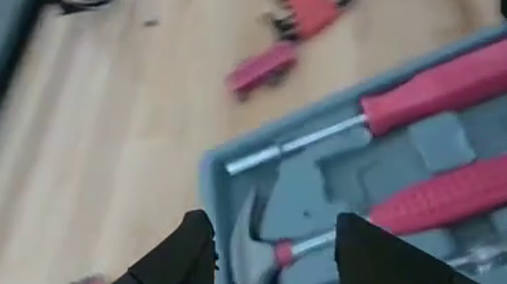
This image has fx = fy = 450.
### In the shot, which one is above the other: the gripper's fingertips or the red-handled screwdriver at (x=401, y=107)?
In the shot, the red-handled screwdriver at (x=401, y=107) is above the gripper's fingertips.

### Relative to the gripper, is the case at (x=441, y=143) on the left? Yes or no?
no

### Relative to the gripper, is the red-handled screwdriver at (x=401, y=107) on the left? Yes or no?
no

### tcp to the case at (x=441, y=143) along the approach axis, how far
Around 10.8 cm forward.

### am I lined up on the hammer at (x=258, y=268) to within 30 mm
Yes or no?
no

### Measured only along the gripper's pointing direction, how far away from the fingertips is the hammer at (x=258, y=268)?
9.6 cm more.

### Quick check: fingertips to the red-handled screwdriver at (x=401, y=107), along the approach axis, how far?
About 12.5 cm.

